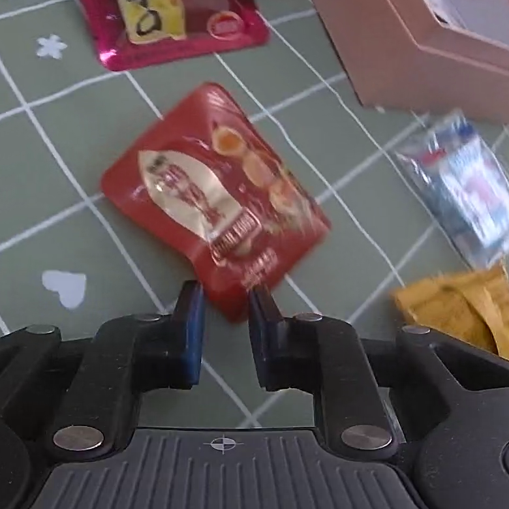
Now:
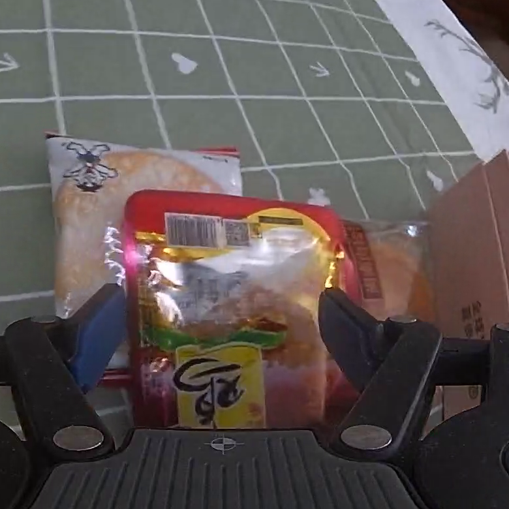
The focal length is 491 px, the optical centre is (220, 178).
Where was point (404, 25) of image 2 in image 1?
out of view
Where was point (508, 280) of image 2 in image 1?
out of view
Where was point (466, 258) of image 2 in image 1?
out of view
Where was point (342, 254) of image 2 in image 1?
out of view
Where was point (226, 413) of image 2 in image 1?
out of view
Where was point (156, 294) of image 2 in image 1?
out of view
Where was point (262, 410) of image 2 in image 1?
out of view
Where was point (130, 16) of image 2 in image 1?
out of view
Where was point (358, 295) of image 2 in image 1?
out of view
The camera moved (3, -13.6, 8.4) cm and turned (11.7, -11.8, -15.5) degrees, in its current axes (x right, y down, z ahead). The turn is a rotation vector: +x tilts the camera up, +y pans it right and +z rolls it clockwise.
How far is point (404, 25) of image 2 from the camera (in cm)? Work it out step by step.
In image 1: out of view, so can't triangulate
Depth: about 42.1 cm
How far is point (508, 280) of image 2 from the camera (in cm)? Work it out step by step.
In image 1: out of view, so can't triangulate
Depth: about 20.5 cm
